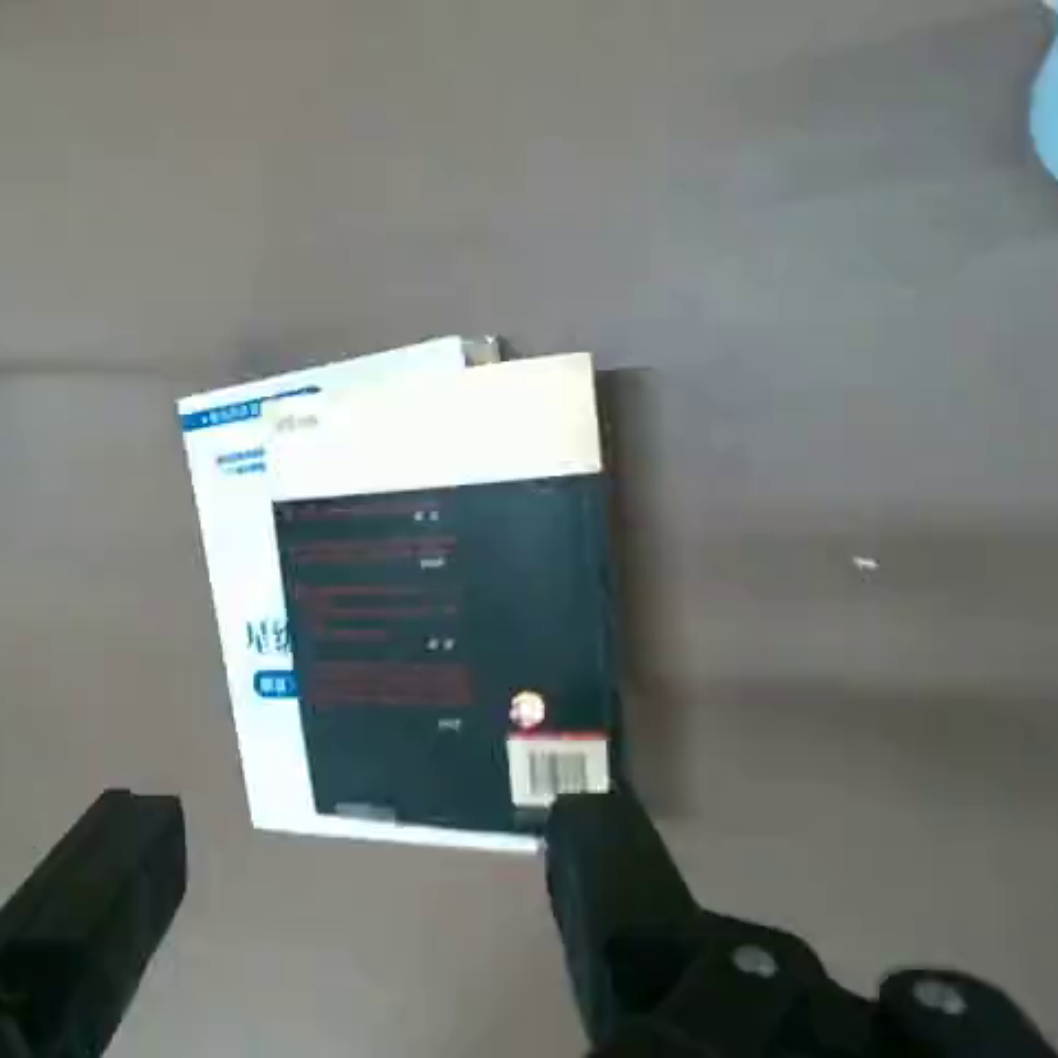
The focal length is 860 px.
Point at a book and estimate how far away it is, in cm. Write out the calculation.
Location: (437, 497)
Endpoints: (426, 377), (477, 831)
Size in the image = √((477 − 426)² + (831 − 377)²) = 457 px
Actual size ≈ 20.7 cm
Depth = focal length × actual size ÷ size in the image = 860 × 20.7 ÷ 457 = 39.0 cm
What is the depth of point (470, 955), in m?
0.467
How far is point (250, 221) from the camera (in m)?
0.470
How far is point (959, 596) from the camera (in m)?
0.334
